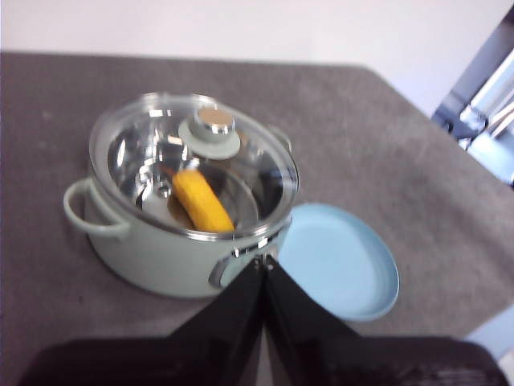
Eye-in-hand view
* **gripper approach distance the corn located at (202, 202):** 299mm
* **the corn located at (202, 202) lateral offset from the fingertips:** left 74mm
